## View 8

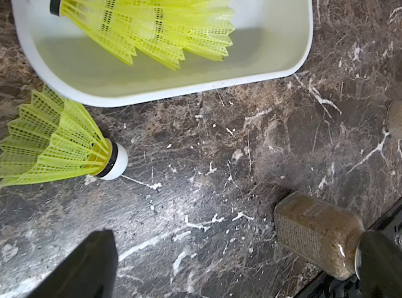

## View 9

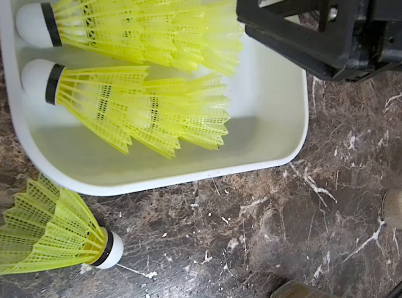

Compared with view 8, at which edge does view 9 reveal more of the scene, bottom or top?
top
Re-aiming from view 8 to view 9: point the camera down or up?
up
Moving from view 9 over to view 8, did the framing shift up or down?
down
